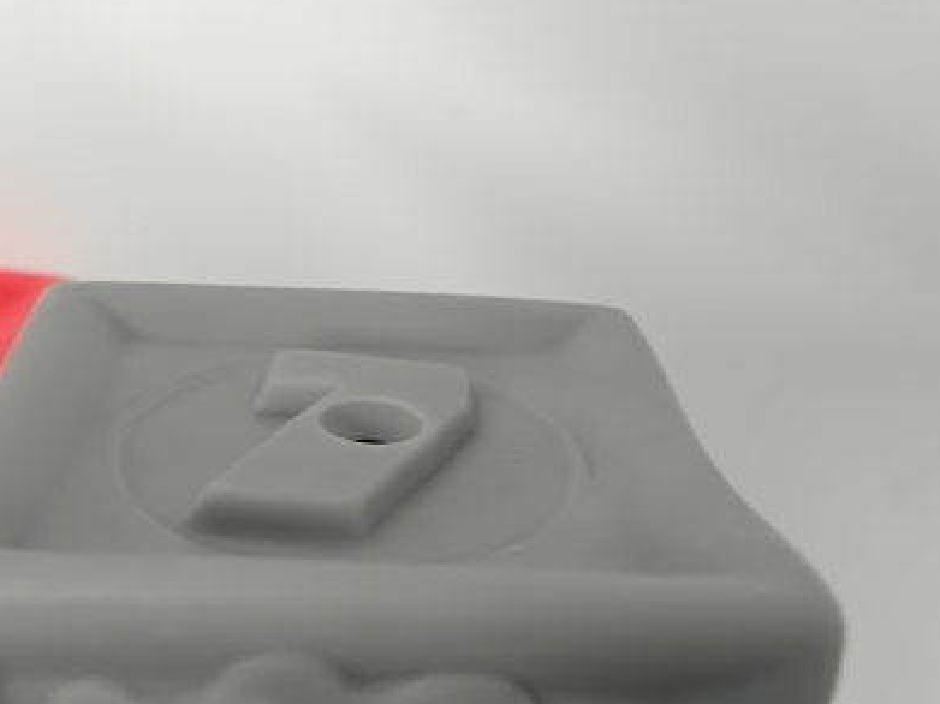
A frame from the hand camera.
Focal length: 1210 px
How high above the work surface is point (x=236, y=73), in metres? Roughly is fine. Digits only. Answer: 0.00
